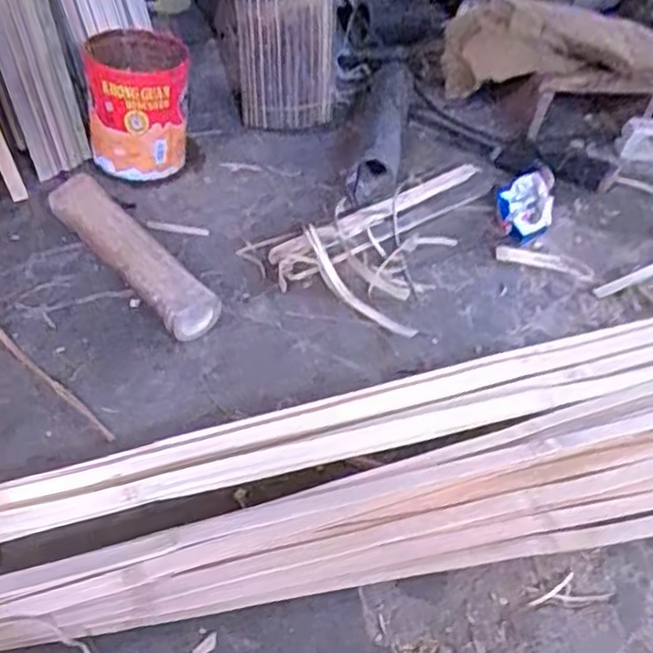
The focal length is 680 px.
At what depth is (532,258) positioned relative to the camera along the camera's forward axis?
3.723ft

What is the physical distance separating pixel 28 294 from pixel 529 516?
67.7 cm

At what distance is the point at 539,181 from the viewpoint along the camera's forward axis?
1261 millimetres

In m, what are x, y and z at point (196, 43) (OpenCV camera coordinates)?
(-0.265, -0.510, 1.481)

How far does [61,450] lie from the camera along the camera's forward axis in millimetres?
721

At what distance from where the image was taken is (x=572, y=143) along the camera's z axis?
1.435 m

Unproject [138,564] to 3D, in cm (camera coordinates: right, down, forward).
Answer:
(-17.5, 22.1, 58.7)

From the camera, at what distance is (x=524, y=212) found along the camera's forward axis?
3.907 feet

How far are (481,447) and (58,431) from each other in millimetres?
486

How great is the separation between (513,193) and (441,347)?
0.363 metres

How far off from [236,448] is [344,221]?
48.1 cm

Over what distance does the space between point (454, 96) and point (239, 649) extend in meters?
1.136

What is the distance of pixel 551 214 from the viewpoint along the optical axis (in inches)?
47.91

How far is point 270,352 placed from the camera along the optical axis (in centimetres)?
89.9

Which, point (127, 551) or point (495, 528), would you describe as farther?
point (495, 528)

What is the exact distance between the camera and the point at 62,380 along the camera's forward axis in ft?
2.639

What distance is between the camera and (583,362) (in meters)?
0.948

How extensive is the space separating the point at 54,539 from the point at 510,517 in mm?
483

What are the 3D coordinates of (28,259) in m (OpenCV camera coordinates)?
(-0.408, -0.083, 0.941)
